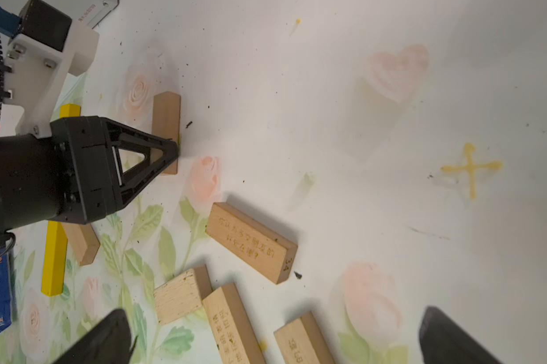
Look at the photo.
Please state the horizontal and vertical adjustment that aligns the gripper's axis with the long block at (238, 340). Measure in inches. Count left and up as positive.
Answer: [1, -5]
Tool tip moves 4 inches along its heading. Still short of the long block at (238, 340) afterwards? Reply YES or NO.
Answer: NO
